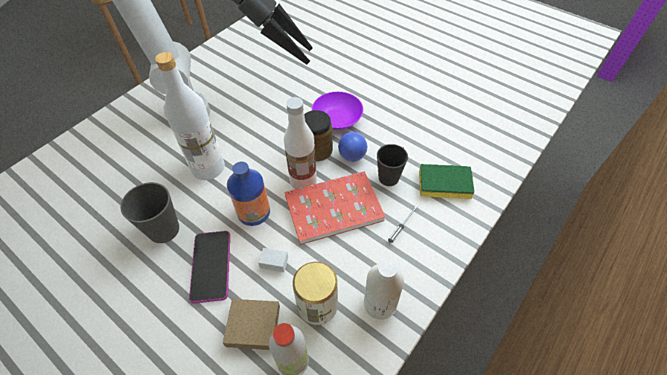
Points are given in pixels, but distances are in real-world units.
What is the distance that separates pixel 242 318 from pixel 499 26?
43.59 inches

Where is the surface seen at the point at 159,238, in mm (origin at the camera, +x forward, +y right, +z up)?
(838, -342, -100)

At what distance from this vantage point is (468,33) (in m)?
1.261

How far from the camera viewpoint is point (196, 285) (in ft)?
2.617

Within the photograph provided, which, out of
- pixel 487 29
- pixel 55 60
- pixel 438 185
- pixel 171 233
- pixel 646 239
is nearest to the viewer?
pixel 646 239

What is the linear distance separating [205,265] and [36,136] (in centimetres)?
155.4

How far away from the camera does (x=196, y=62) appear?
1.193m

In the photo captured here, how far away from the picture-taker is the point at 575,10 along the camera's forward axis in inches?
94.89

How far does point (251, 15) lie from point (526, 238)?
1237mm

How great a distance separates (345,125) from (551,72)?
0.595 meters

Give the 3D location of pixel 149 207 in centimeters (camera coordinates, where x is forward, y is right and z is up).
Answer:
(85.7, -37.1, -4.0)

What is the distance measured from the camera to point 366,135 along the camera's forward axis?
1027mm

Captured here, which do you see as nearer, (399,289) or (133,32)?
(399,289)

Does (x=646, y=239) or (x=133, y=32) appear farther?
(x=133, y=32)

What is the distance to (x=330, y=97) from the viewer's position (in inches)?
42.22

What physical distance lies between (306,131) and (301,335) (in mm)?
370

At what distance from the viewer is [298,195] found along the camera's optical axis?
2.968 ft

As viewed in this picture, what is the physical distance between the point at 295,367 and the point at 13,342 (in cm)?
51.1

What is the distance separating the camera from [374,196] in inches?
35.49

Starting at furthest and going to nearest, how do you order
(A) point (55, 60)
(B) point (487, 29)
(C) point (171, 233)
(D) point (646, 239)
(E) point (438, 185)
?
(A) point (55, 60), (B) point (487, 29), (E) point (438, 185), (C) point (171, 233), (D) point (646, 239)

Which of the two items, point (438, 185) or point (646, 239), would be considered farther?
point (438, 185)

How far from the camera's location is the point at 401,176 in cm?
95.2

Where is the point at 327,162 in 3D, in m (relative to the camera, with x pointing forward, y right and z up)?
(0.978, -0.013, 0.057)
